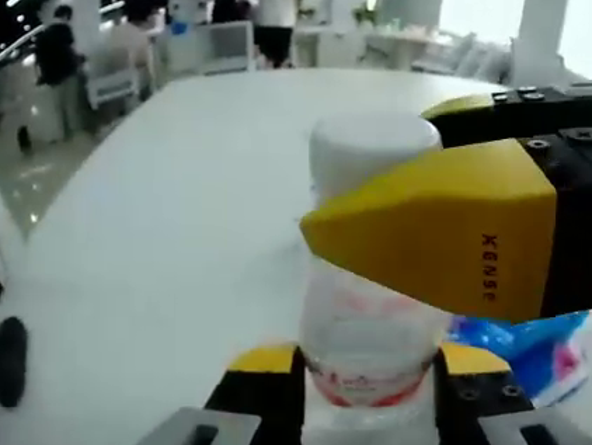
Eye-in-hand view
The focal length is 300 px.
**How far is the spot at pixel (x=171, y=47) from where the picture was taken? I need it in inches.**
~105.1 inches

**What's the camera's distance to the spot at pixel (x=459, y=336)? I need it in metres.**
~0.178 metres

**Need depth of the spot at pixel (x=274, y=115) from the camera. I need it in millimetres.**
~564 millimetres

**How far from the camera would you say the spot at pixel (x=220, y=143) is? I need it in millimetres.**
~474 millimetres

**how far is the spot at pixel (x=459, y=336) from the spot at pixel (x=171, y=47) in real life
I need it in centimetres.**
~354.2 centimetres

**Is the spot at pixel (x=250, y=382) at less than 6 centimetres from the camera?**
Nope

